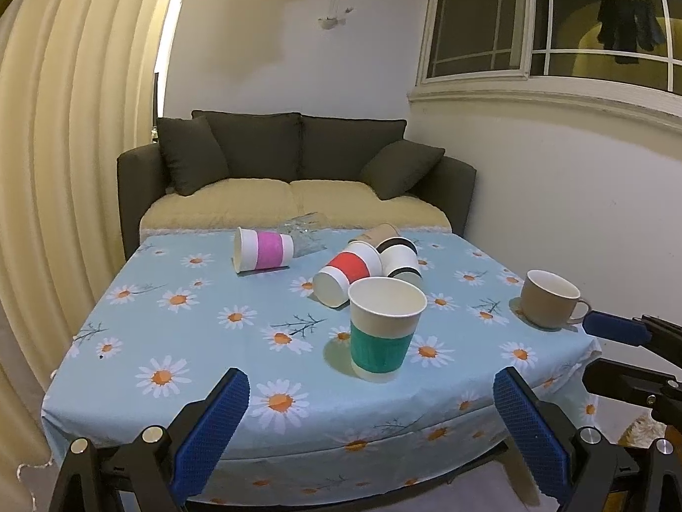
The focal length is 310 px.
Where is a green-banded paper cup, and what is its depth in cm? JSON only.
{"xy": [384, 331], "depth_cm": 26.7}
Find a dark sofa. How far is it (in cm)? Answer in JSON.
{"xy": [292, 171], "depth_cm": 135.7}
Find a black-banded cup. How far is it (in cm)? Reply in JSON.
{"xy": [401, 261], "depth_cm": 45.4}
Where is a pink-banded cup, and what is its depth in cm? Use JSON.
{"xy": [262, 256], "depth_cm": 45.9}
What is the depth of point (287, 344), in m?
0.339
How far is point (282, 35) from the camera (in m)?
1.125
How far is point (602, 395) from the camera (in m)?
0.114
